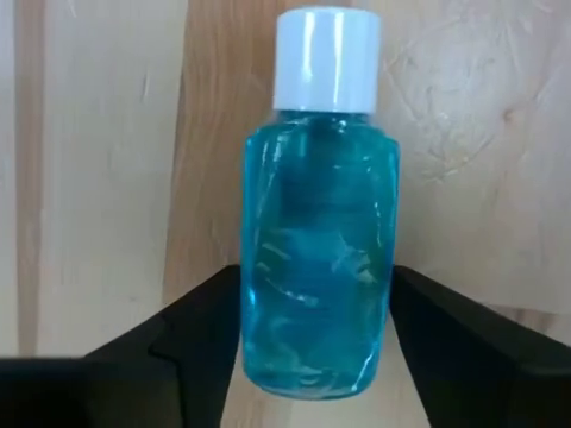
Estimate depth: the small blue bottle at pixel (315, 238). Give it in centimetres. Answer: 7.8
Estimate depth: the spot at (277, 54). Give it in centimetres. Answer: 7.7
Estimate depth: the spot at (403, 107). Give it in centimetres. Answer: 8.9
